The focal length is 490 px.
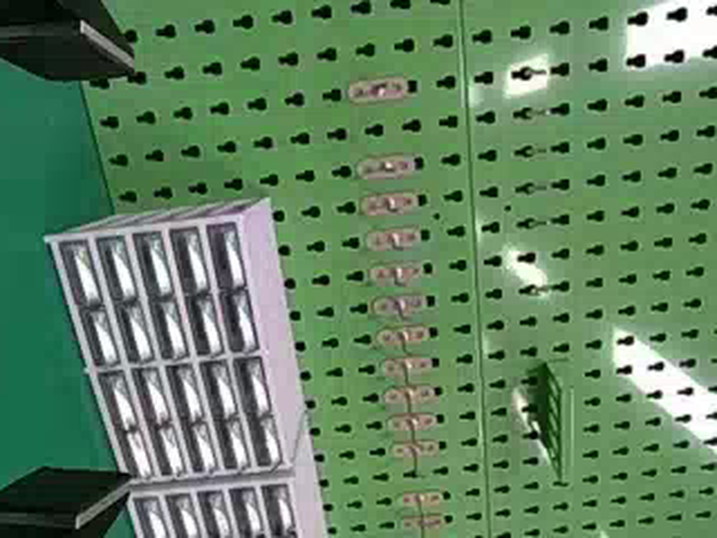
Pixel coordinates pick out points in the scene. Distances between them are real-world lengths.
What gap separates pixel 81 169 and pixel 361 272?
39.0 cm

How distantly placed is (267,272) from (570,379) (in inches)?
17.61

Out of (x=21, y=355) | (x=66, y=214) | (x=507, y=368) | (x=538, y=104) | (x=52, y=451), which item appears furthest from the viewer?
(x=507, y=368)

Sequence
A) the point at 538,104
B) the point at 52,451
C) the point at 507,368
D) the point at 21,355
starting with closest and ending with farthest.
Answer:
1. the point at 21,355
2. the point at 52,451
3. the point at 538,104
4. the point at 507,368

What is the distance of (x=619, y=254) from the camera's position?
681mm

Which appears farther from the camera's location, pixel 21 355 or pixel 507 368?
pixel 507 368

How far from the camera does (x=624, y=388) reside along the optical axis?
29.10 inches

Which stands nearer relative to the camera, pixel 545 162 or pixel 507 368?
pixel 545 162

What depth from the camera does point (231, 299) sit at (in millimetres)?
556

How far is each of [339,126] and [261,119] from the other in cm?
10.3

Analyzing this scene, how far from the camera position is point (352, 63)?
24.42 inches

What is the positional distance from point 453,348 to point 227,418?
0.337 metres

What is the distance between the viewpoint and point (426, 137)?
2.113 ft

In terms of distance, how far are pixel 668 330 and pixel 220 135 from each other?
2.323 feet

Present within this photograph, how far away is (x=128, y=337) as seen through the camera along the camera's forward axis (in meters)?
0.571

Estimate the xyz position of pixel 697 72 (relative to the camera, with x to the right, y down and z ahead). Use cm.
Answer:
(44.3, -25.6, 61.3)

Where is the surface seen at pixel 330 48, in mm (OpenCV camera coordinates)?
(-35, -284, 625)

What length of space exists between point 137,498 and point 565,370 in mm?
611

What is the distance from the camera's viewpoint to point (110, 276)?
1.800 ft

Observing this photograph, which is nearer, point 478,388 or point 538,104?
point 538,104

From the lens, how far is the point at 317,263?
694mm

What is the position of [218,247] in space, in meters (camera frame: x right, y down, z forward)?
(-0.153, -0.023, 0.538)

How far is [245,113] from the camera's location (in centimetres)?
64.0
